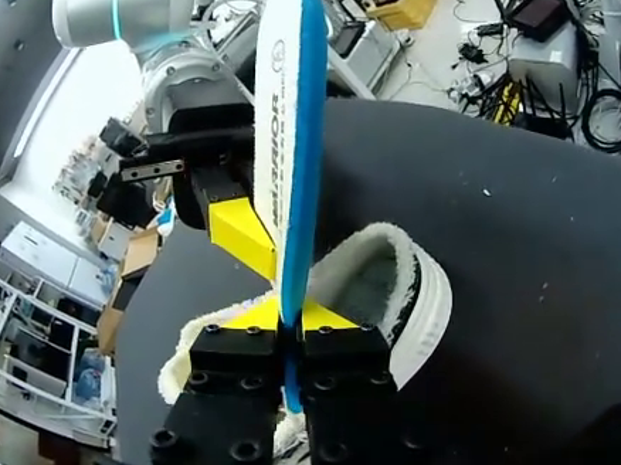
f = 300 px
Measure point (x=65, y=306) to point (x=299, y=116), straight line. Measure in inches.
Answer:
164.7 inches
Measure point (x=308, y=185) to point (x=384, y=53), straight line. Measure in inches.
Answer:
72.6 inches
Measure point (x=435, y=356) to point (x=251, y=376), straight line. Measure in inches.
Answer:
4.8 inches
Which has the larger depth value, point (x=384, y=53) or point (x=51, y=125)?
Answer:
point (x=51, y=125)
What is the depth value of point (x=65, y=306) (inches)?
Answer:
108.6 inches
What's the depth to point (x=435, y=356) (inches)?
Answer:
6.1 inches
